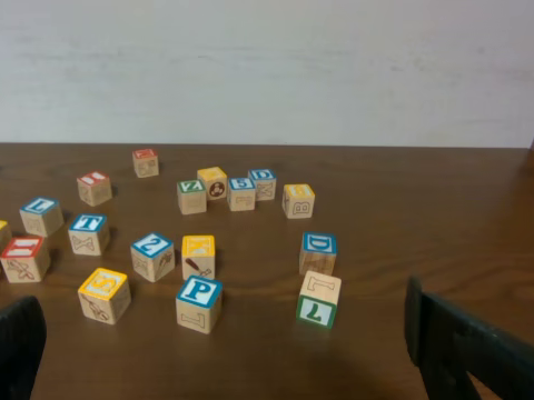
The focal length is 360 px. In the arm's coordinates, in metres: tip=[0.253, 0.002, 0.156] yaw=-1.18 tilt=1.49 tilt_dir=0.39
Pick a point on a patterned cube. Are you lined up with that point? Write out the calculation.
Patterned cube: at (151, 249)
Where the gripper would land if lowered vertically: below the image
Gap right in the image ≈ -0.066 m
Gap up in the image ≈ 0.203 m
Image right, in the arm's axes = (cos(yaw), sin(yaw)) = (cos(-1.18), sin(-1.18)) = (0.381, -0.925)
Image up, in the arm's axes = (-sin(yaw), cos(yaw)) = (0.925, 0.381)
Move = gap right · image right + gap up · image up = -0.066 · (0.381, -0.925) + 0.203 · (0.925, 0.381) = (0.163, 0.138) m
New position = tip + move = (0.253, 0.002) + (0.163, 0.138) = (0.416, 0.140) m
Distance to move = √(0.163² + 0.138²) = 0.214 m
Lined up (within 0.02 m)? 0.214 ≥ 0.02, so no
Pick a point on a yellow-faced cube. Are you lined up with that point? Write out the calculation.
Yellow-faced cube: at (297, 199)
Where the gripper would land if lowered vertically: below the image
Gap right in the image ≈ 0.087 m
Gap up in the image ≈ 0.306 m
Image right, in the arm's axes = (cos(yaw), sin(yaw)) = (cos(-1.18), sin(-1.18)) = (0.381, -0.925)
Image up, in the arm's axes = (-sin(yaw), cos(yaw)) = (0.925, 0.381)
Move = gap right · image right + gap up · image up = 0.087 · (0.381, -0.925) + 0.306 · (0.925, 0.381) = (0.316, 0.036) m
New position = tip + move = (0.253, 0.002) + (0.316, 0.036) = (0.569, 0.038) m
Distance to move = √(0.316² + 0.036²) = 0.318 m
Lined up (within 0.02 m)? 0.318 ≥ 0.02, so no
